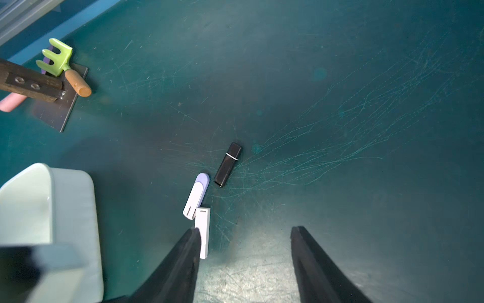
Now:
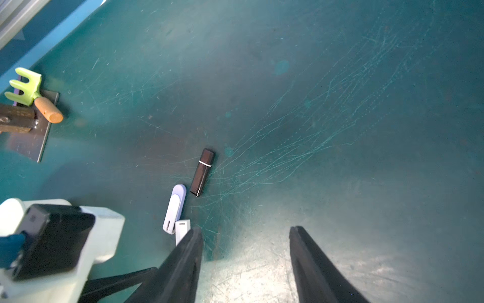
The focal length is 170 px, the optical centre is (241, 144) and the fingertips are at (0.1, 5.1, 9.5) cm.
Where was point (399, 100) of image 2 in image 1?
[435, 122]
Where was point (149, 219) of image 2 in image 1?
[169, 202]
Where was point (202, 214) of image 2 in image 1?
[223, 204]
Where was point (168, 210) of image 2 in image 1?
[190, 196]
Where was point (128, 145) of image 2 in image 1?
[154, 128]
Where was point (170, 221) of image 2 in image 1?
[191, 207]
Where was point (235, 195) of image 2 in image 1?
[258, 191]
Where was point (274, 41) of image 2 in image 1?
[314, 49]
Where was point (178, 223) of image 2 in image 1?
[199, 210]
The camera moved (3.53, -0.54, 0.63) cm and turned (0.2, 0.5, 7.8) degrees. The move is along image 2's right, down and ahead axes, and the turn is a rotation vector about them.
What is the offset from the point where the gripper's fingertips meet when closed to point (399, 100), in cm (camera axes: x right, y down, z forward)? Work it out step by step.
Match in image 1: (435, 122)
Lens distortion: small
With the camera's turn undone = (435, 122) rotated by (-0.2, -0.5, -7.8) degrees = (427, 97)
Parallax in x = 427 − 399 = 28 px
Pixels from centre = 427 − 241 = 186 px
Depth = (focal length × move right − pixels from centre × move ahead) / parallax = (170 × 3.53 − 186 × 0.63) / 28 = (600.1 − 117.18) / 28 = 482.92 / 28 = 17.2 cm
Right of the camera ≈ 16.0 cm
Down from the camera ≈ -4.1 cm
Offset = (right, down, depth) − fingertips = (16.0, -4.1, 17.2) − (0.1, 5.1, 9.5) = (15.9, -9.2, 7.7) cm
Between the fingers? no
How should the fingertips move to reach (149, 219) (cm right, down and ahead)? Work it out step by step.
Match in image 1: (169, 202)
Lens distortion: small
With the camera's turn undone = (169, 202) rotated by (-0.2, -0.5, -7.8) degrees = (176, 212)
Parallax in x = 176 − 149 = 27 px
Pixels from centre = 176 − 241 = -65 px
Depth = (focal length × move right − pixels from centre × move ahead) / parallax = (170 × 3.53 − (-65) × 0.63) / 27 = (600.1 − (-40.95)) / 27 = 641.05 / 27 = 23.7 cm
Right of the camera ≈ -12.9 cm
Down from the camera ≈ 9.8 cm
Offset = (right, down, depth) − fingertips = (-12.9, 9.8, 23.7) − (0.1, 5.1, 9.5) = (-13.0, 4.7, 14.2) cm
Between the fingers? no
